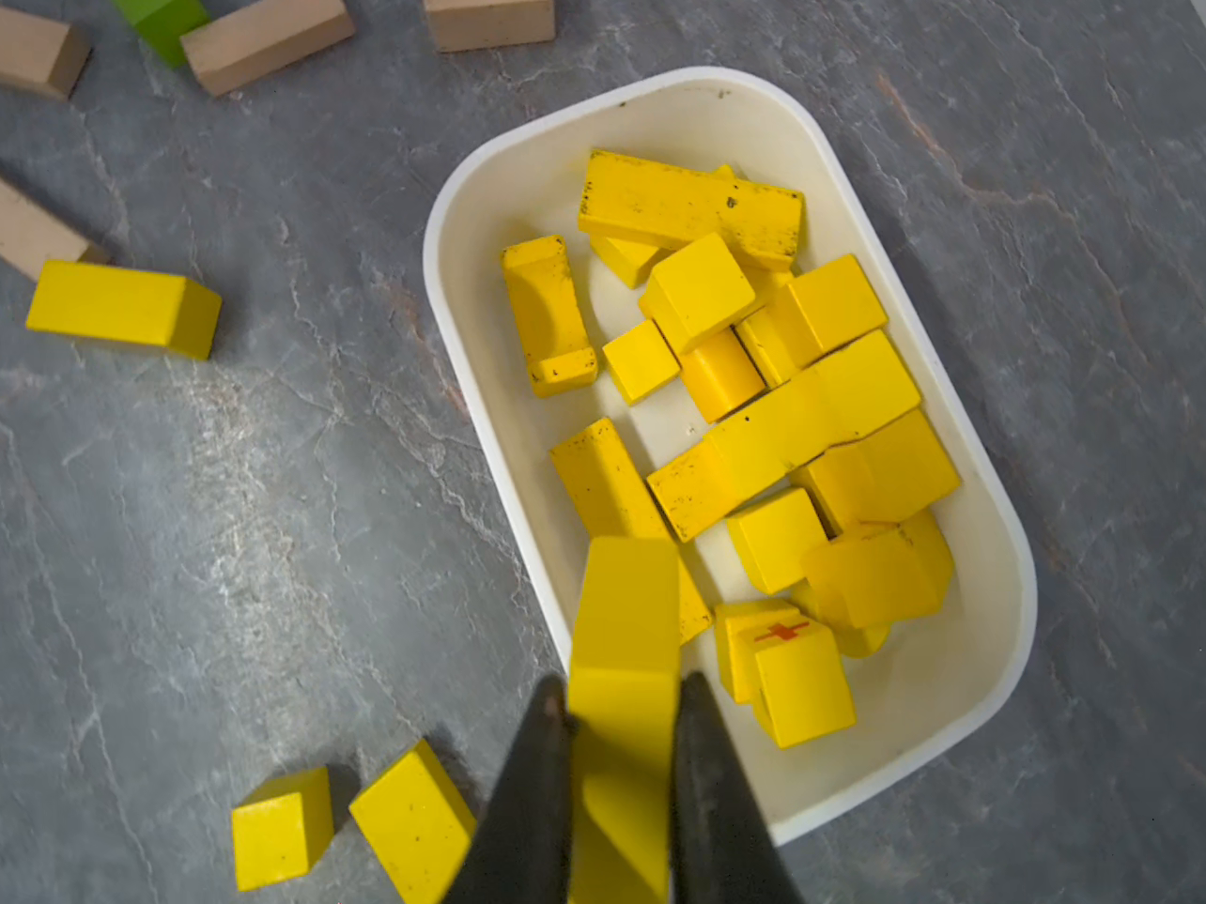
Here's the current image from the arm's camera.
**If you index the photo as a matrix with rows counted from the top, does the cube at (x=281, y=826) sit in an earlier row than the long bar at (x=122, y=310)?
(A) yes
(B) no**
(B) no

**If a text caption were centered exactly between the long bar at (x=122, y=310) and the shorter bar at (x=414, y=826), on which side of the caption would the long bar at (x=122, y=310) be: right or left?
(A) right
(B) left**
(B) left

**Viewed from the camera, which direction does the long bar at (x=122, y=310) move if it trades places with the shorter bar at (x=414, y=826): left or right?
(A) right
(B) left**
(A) right

